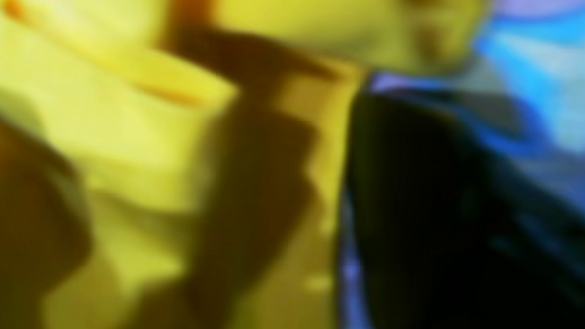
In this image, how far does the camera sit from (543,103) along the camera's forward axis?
0.360 feet

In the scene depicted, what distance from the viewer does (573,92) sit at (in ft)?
0.36

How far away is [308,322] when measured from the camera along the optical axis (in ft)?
0.32

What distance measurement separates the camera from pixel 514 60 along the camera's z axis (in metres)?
0.10

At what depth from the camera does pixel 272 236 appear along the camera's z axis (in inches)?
3.87
